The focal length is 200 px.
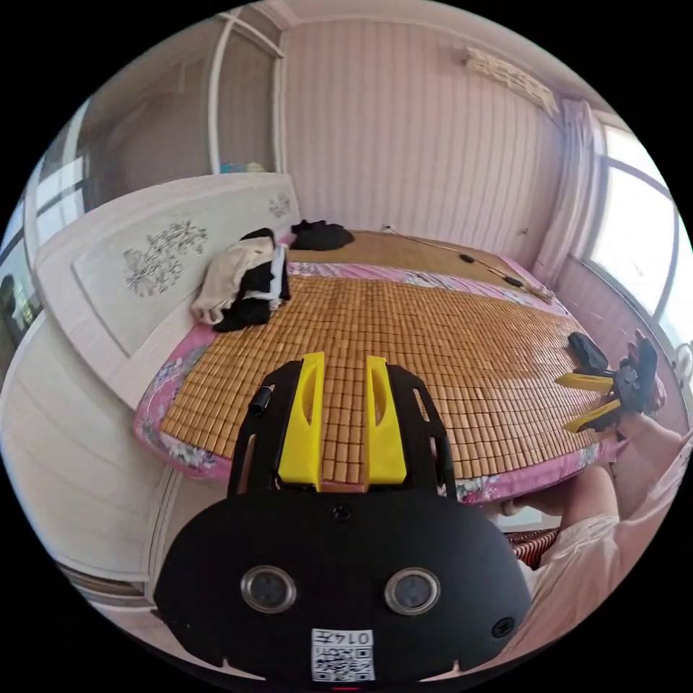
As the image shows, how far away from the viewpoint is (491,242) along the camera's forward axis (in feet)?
6.064

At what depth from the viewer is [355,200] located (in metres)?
1.789

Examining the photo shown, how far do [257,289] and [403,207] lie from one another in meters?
1.906

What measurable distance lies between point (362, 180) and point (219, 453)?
7.858ft

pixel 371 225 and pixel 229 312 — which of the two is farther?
pixel 371 225

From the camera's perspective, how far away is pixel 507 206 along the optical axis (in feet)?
4.809

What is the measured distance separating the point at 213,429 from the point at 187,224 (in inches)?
34.80

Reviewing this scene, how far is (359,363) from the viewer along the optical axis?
2.234 ft

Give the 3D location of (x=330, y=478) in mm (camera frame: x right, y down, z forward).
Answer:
(-47, 305, 439)

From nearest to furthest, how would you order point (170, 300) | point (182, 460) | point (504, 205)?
point (182, 460), point (170, 300), point (504, 205)

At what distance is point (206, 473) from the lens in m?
0.441

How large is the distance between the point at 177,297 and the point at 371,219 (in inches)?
79.06

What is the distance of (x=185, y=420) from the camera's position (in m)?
0.486

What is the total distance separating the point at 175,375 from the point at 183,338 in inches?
8.82

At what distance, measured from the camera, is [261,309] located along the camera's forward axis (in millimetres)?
804

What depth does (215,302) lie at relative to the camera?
2.356 ft

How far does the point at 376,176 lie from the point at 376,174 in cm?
2.4

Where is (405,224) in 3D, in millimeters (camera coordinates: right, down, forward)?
(606, -1417, 1918)

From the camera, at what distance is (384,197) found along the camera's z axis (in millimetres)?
1733

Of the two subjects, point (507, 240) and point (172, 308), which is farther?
point (507, 240)

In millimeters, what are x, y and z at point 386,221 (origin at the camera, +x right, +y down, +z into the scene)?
(398, -1441, 1923)

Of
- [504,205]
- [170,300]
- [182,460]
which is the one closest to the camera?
[182,460]
